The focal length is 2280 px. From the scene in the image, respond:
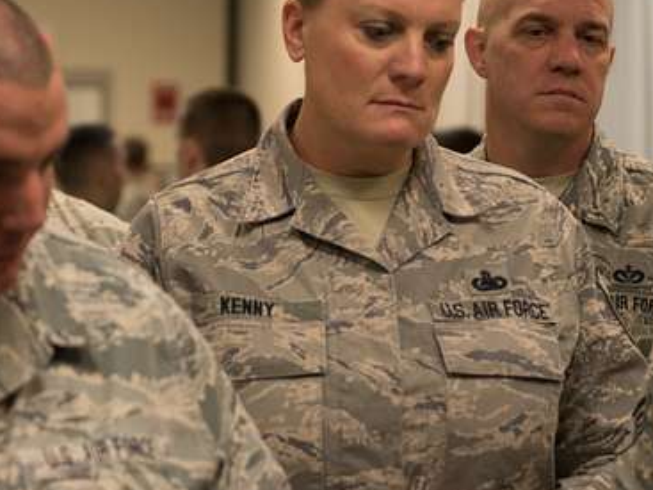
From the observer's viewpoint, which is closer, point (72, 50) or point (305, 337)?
point (305, 337)

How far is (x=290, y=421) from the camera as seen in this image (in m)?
2.62

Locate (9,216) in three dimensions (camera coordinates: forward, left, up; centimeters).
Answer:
(176, 25, 2)

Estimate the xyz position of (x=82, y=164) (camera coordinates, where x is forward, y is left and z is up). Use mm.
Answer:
(6518, 697, 229)

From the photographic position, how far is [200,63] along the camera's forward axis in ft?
46.3

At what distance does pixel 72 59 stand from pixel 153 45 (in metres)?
0.52

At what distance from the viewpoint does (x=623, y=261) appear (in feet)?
11.0

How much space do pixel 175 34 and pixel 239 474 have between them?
12.2m

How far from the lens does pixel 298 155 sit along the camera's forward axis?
277 centimetres

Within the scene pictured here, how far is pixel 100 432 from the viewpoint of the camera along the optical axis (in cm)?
187

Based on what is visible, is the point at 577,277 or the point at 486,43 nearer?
the point at 577,277

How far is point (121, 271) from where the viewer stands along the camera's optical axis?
2010mm

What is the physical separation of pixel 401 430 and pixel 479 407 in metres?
0.10

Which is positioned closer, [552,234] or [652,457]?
[652,457]

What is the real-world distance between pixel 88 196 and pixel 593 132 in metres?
3.16

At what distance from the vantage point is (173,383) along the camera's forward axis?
1932 millimetres

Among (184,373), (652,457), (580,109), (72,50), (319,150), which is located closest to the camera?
(184,373)

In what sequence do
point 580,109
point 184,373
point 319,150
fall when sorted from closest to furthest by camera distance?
point 184,373, point 319,150, point 580,109

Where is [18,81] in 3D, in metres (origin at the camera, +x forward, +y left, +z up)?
(1.77, 0.24, 0.13)

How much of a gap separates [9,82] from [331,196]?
99cm

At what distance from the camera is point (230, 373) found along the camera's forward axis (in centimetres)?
262

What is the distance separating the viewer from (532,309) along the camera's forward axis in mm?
2702

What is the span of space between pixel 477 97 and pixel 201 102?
15.8 feet
